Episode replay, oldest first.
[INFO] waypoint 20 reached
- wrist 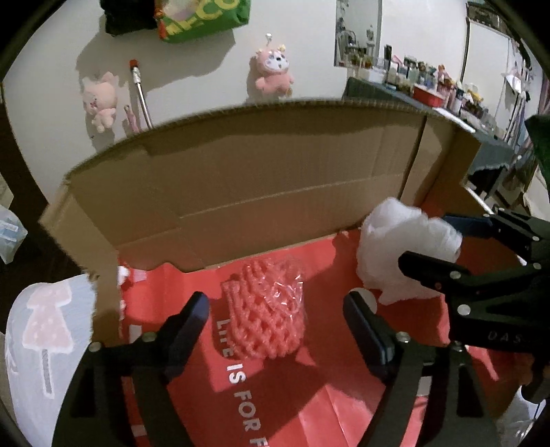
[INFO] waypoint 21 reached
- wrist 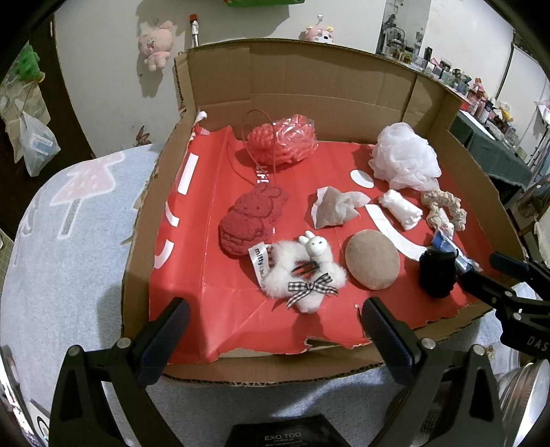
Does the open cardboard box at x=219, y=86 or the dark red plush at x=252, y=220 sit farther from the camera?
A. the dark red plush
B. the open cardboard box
B.
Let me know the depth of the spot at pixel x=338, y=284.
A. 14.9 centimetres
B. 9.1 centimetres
A.
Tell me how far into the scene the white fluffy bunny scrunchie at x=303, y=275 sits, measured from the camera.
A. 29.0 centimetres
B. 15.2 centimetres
B.
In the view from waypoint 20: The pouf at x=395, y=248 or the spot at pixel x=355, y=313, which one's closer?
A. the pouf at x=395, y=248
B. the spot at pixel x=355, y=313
B.
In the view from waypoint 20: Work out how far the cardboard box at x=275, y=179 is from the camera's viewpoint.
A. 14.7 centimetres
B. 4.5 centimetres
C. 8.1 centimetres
A.
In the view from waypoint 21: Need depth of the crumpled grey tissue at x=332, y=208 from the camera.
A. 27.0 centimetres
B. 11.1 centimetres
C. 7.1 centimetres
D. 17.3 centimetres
D.
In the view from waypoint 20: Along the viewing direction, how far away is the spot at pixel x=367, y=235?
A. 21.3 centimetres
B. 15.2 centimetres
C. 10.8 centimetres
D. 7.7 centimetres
B.
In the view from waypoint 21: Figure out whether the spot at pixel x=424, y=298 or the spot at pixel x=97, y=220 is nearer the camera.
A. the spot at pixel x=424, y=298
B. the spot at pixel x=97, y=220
A.
